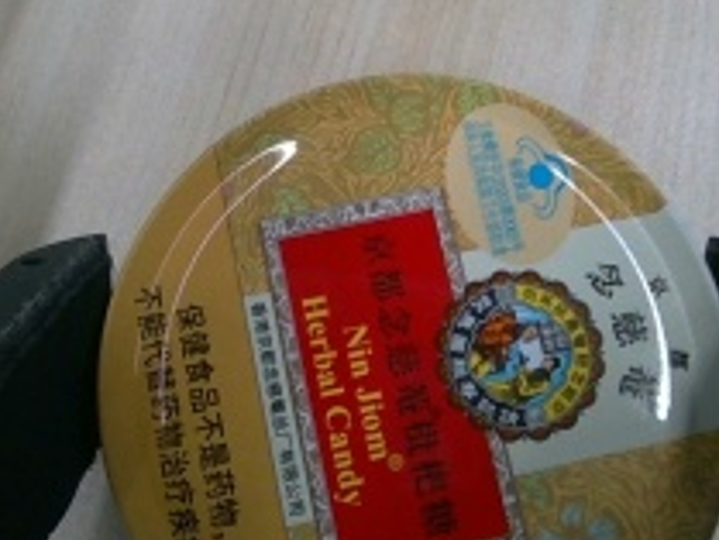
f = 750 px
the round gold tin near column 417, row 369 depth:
83 mm
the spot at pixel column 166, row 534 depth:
79 mm
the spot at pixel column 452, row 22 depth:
116 mm
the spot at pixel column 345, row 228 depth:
85 mm
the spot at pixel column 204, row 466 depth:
80 mm
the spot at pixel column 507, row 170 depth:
87 mm
